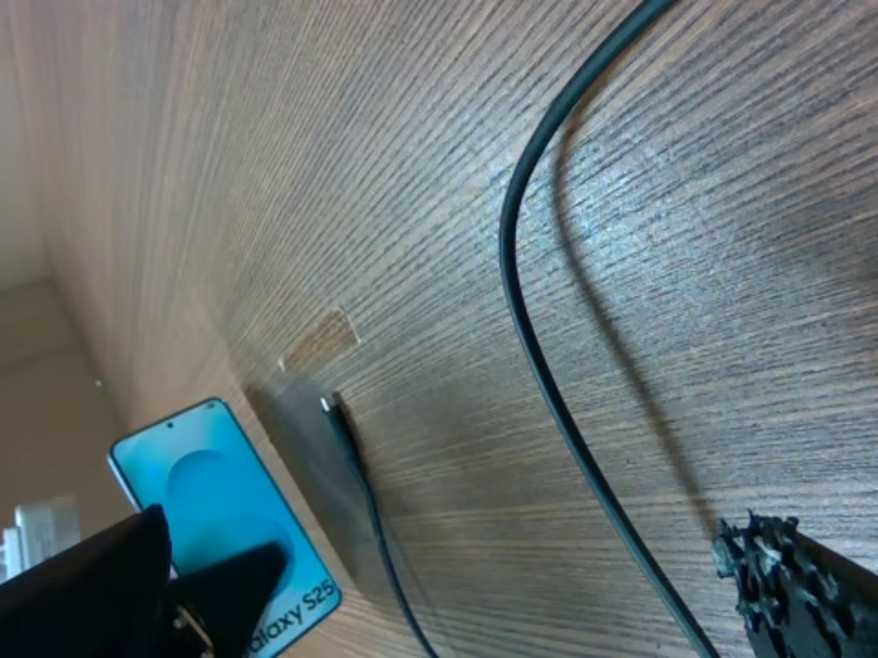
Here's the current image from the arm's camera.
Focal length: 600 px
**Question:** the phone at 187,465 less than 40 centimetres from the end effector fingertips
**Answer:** yes

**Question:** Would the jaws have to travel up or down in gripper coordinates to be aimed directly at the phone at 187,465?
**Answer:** down

